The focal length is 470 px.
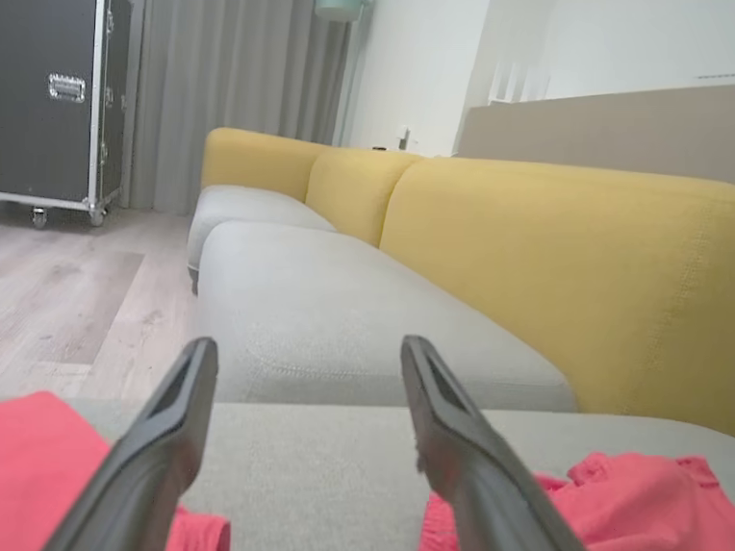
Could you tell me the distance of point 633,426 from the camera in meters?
0.567

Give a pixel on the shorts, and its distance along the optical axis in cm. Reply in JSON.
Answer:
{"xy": [651, 533], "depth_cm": 25.7}

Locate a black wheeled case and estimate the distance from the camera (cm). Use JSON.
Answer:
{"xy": [17, 73], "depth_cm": 195.7}

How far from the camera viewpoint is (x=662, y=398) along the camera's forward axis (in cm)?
76.7

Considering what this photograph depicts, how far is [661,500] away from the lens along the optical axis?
0.927 feet

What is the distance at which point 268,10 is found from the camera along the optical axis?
10.686 feet

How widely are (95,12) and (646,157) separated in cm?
221.5

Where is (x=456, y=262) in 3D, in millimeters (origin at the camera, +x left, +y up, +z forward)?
(-221, 29, 1241)

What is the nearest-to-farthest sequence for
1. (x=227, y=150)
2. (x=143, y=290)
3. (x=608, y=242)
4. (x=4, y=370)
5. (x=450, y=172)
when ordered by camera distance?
1. (x=608, y=242)
2. (x=4, y=370)
3. (x=450, y=172)
4. (x=143, y=290)
5. (x=227, y=150)

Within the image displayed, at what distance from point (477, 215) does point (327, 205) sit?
1.230 metres

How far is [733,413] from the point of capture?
32.39 inches

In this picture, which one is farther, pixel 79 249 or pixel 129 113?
pixel 129 113

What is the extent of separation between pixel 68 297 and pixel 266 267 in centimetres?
92.5

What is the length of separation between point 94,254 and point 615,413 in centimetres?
202.0

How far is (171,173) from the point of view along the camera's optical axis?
3.267 metres

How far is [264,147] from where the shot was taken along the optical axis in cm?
266.6

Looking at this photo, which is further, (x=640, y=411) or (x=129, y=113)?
(x=129, y=113)

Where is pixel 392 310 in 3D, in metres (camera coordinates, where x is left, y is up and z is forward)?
(-0.041, -0.061, 0.826)

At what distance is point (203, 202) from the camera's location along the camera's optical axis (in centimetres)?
203.1
